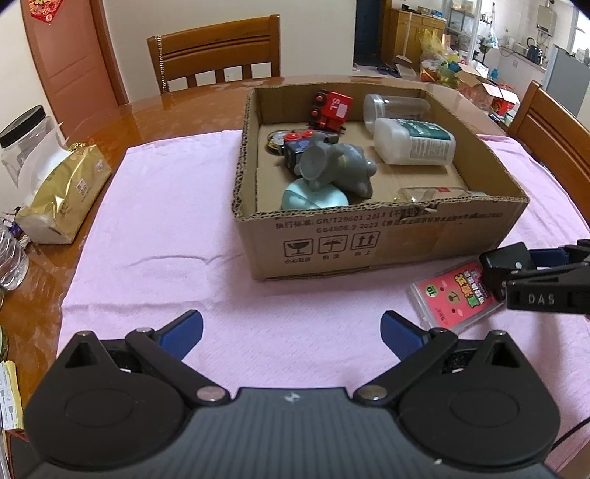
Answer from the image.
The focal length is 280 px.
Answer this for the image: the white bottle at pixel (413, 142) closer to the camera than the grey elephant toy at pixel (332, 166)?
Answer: No
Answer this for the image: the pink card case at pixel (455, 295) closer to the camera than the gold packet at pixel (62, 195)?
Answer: Yes
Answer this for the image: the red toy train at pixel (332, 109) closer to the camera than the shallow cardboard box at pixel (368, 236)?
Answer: No
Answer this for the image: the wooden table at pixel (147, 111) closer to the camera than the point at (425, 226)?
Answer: No
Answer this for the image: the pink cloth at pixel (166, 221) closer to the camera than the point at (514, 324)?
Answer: No
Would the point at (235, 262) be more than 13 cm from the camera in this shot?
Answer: Yes
